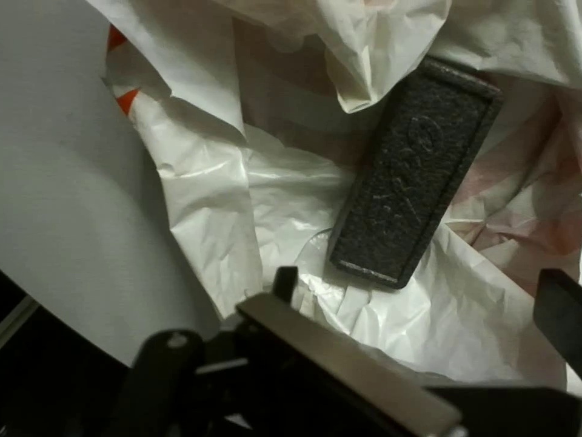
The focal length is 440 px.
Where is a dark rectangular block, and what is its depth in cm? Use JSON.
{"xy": [444, 104], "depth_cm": 21.6}
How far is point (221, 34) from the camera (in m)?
0.209
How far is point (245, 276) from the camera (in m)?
0.260
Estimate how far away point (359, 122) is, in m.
0.265
